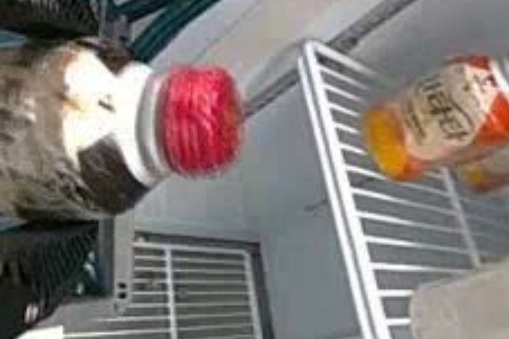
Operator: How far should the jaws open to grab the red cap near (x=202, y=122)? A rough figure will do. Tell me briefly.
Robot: The red cap near (x=202, y=122) measures 3 centimeters across.
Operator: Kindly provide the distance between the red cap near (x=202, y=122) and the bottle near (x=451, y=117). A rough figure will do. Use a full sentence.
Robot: The segment joining the red cap near (x=202, y=122) and the bottle near (x=451, y=117) has a length of 21 centimeters.
